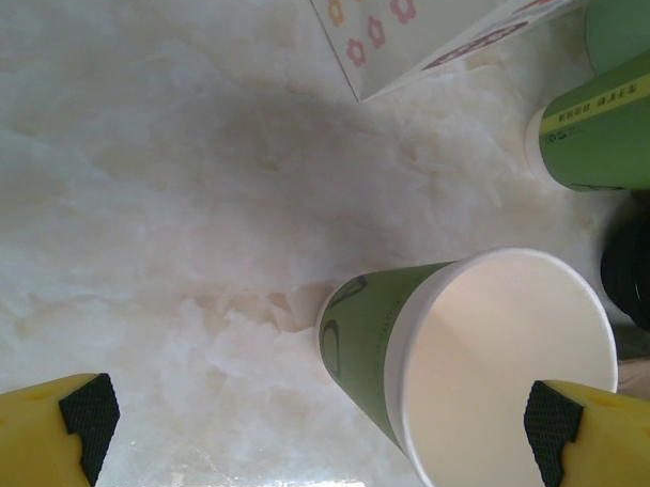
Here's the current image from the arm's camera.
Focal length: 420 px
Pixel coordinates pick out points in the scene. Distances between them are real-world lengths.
The spot at pixel column 646, row 215 lies at a distance from the spot at pixel column 406, row 324 of about 25.9 centimeters.
As the crow flies, the spot at pixel column 306, row 386 to the spot at pixel column 584, row 6 is 33.3 centimeters.
Along the camera's viewing axis, the spot at pixel column 646, row 215 is 29.0 centimeters out.
